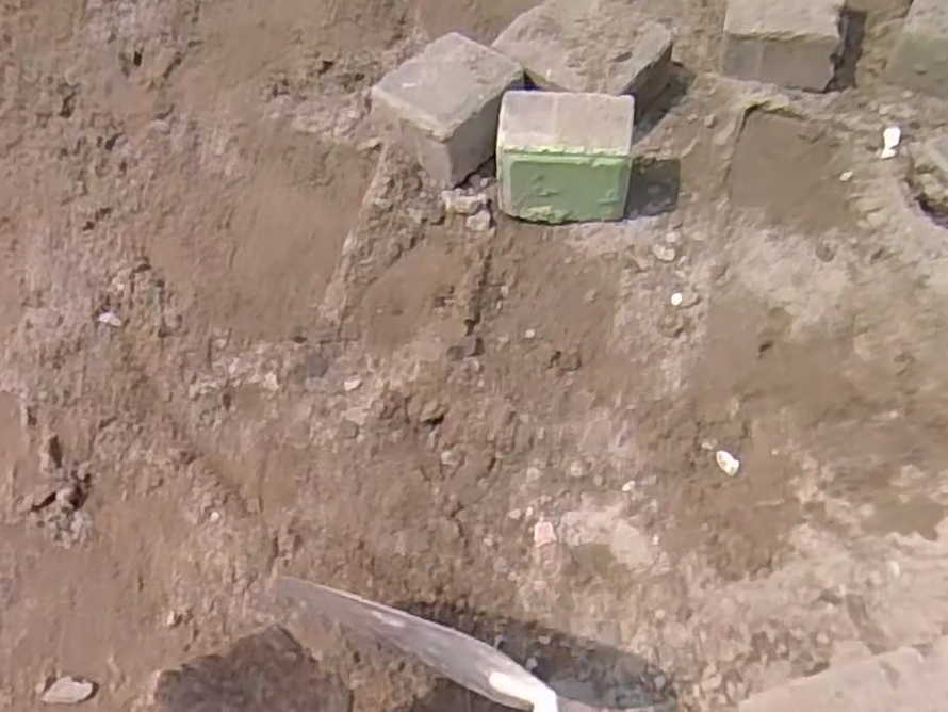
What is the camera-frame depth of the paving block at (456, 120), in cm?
75.3
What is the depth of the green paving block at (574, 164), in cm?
70.2
